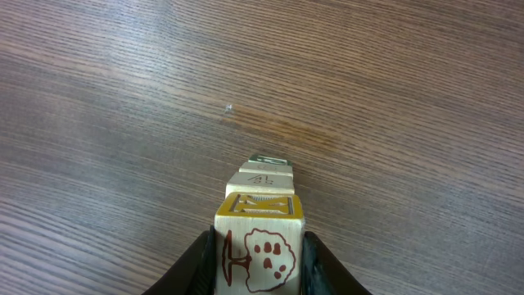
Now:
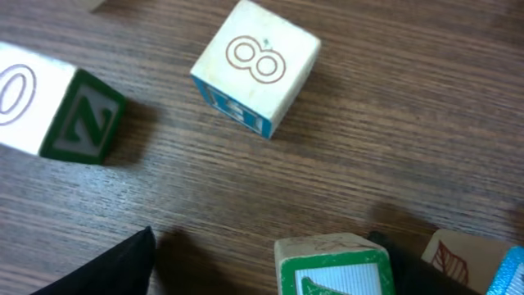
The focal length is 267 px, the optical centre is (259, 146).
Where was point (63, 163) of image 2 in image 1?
out of view
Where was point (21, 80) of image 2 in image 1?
out of view
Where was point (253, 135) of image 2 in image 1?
out of view
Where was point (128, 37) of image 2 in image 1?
out of view
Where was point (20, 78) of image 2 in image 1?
out of view
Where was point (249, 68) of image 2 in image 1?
out of view
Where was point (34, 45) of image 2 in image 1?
out of view
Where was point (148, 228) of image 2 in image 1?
on the gripper
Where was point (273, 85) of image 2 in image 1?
out of view
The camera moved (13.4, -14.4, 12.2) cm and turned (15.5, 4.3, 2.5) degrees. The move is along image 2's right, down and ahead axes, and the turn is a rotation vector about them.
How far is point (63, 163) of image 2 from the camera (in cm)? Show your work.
Match in image 1: out of view, so can't triangulate
Depth by eye: about 10.9 cm
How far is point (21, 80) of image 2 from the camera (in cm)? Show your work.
Match in image 1: out of view, so can't triangulate
Depth by eye: about 8.2 cm
